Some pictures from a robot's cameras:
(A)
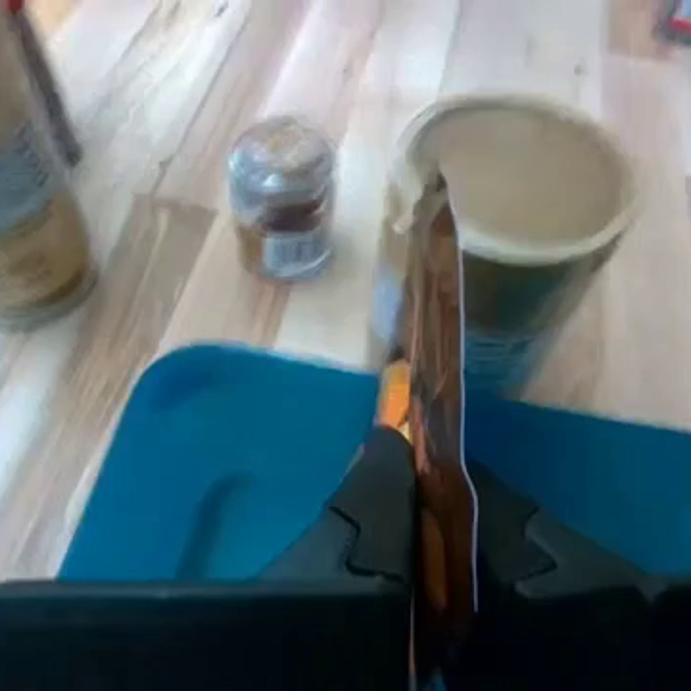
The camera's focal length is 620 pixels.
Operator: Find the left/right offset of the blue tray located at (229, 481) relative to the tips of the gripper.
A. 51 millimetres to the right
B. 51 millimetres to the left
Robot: B.
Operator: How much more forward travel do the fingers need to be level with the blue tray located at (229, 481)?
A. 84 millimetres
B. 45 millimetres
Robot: A.
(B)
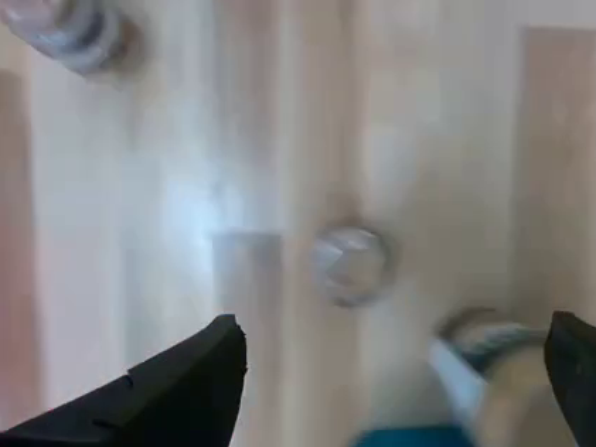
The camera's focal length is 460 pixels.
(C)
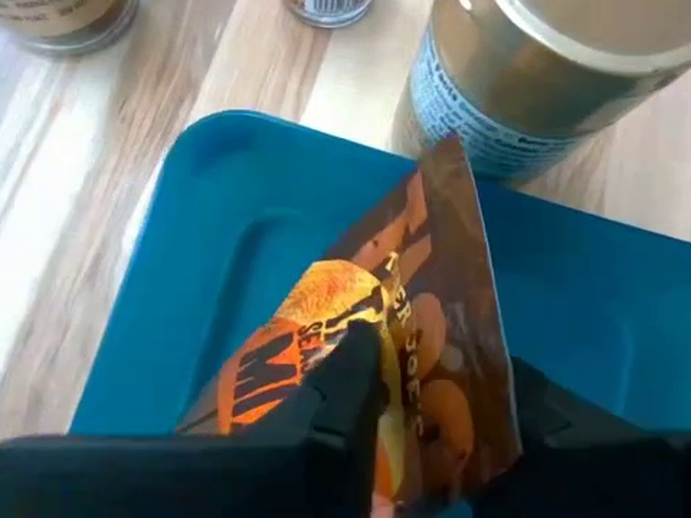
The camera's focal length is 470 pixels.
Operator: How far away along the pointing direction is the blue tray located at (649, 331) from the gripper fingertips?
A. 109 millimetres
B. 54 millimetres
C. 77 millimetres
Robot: C.
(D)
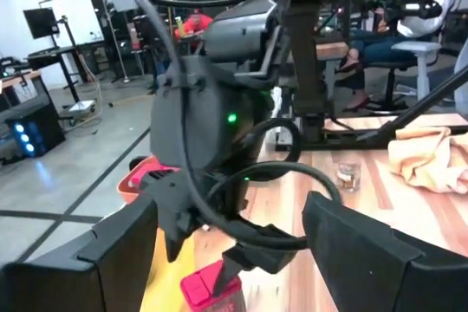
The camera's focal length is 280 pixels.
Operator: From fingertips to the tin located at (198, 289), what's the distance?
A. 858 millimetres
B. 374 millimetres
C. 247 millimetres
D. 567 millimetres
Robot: C.
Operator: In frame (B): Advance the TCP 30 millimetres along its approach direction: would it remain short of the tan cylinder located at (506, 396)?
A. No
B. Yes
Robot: B.
